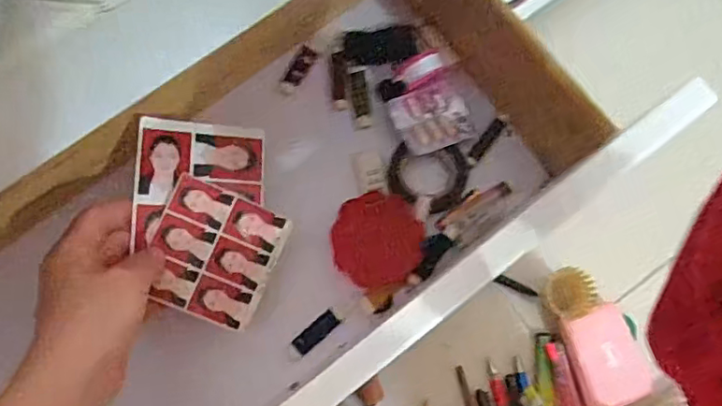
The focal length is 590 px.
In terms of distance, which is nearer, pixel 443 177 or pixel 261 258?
pixel 261 258

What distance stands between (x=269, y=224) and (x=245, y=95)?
12.6 centimetres

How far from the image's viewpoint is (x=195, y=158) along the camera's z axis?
42.1 centimetres

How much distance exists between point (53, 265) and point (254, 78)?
22.0 centimetres

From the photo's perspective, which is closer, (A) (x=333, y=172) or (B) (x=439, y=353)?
(A) (x=333, y=172)

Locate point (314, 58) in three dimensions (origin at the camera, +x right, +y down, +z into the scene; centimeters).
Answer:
(-3.9, -12.3, 50.1)

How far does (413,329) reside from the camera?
12.34 inches

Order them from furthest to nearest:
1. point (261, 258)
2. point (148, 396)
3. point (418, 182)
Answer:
point (148, 396)
point (418, 182)
point (261, 258)

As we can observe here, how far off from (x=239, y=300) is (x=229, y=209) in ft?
0.213

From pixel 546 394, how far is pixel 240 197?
391mm

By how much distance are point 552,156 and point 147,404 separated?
0.471 m

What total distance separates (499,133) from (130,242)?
29.8cm

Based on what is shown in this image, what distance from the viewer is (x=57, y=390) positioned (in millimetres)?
296

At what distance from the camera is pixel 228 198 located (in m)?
0.415

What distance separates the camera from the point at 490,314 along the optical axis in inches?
24.92

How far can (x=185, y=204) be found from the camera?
407 millimetres

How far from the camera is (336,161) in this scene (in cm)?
48.7

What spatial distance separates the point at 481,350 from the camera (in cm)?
62.9

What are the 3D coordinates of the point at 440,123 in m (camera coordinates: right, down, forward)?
(0.064, -0.064, 0.478)

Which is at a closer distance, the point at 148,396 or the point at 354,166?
the point at 354,166

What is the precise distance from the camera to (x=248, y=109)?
1.591 ft

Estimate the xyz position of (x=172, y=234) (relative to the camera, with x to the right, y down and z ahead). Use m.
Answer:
(-0.130, 0.022, 0.406)

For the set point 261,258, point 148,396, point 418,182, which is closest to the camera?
point 261,258
